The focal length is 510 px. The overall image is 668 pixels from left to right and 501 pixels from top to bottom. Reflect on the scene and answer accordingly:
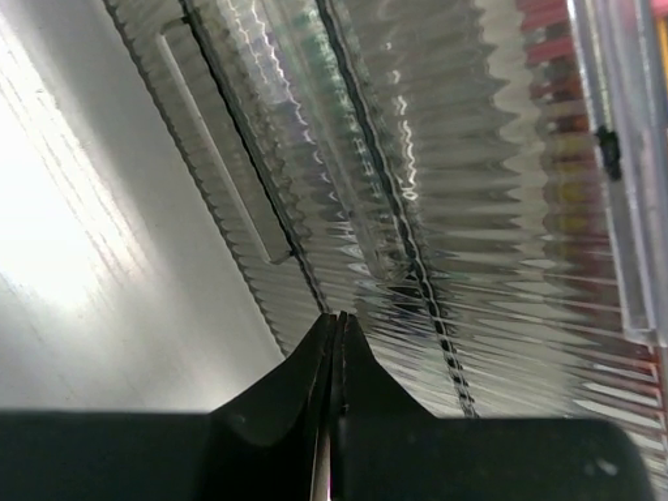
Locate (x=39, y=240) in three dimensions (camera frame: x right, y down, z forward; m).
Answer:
(-0.092, -0.003, 0.164)

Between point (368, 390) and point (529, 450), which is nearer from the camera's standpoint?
point (529, 450)

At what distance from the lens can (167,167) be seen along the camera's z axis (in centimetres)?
18.4

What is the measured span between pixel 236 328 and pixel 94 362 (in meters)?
0.05

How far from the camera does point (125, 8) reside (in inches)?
6.26

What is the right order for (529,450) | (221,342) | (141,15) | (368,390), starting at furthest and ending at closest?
1. (221,342)
2. (141,15)
3. (368,390)
4. (529,450)

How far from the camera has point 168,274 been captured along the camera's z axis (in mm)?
187

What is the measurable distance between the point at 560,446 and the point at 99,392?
177mm

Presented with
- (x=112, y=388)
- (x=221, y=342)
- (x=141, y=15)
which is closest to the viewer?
(x=141, y=15)

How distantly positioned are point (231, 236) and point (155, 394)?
0.210 feet

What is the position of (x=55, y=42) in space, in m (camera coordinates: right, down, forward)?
(-0.086, -0.064, 0.163)

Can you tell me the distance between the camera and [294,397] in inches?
3.39

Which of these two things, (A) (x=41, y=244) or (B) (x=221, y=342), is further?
(B) (x=221, y=342)

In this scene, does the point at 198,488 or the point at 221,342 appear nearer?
the point at 198,488

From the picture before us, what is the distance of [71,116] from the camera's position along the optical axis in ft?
0.55

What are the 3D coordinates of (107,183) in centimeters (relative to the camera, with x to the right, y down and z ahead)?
(-7.5, -2.2, 17.4)

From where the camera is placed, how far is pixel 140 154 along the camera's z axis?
17.9 centimetres

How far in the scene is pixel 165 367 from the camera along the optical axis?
0.19 m

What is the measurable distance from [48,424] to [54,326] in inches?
5.97

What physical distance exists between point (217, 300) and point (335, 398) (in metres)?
0.12

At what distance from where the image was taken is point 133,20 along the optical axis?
0.522 ft

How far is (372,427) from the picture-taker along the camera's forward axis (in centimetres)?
3.3
